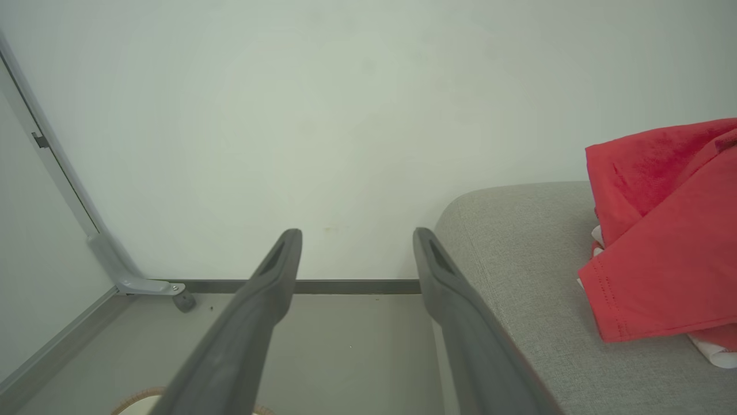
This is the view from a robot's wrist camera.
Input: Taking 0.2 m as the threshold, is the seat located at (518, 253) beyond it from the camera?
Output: yep
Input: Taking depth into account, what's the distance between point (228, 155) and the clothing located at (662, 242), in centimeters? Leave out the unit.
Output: 70.4
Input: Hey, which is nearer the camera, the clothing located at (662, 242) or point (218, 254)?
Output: clothing located at (662, 242)
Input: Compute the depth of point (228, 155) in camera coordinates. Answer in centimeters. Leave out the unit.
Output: 62.5
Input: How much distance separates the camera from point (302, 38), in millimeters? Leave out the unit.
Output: 496
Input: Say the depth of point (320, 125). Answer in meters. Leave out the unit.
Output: 0.571
